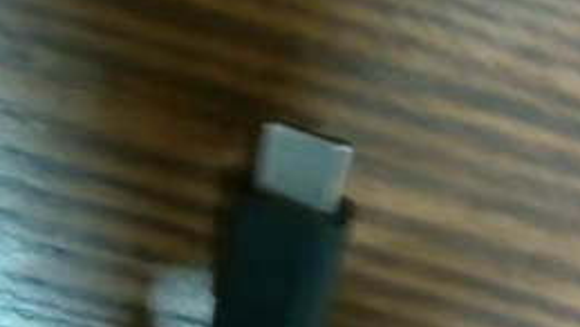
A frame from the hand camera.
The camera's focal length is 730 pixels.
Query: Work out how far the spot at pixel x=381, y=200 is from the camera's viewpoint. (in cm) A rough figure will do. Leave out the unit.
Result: 8
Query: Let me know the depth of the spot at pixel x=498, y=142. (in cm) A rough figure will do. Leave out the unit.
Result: 8
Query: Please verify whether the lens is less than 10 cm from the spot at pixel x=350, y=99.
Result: yes
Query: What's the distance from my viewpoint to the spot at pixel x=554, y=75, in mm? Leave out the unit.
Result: 75
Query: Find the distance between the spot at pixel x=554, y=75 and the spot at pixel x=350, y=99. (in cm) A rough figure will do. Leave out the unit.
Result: 2
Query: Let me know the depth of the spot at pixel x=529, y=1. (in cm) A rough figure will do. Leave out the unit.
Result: 7
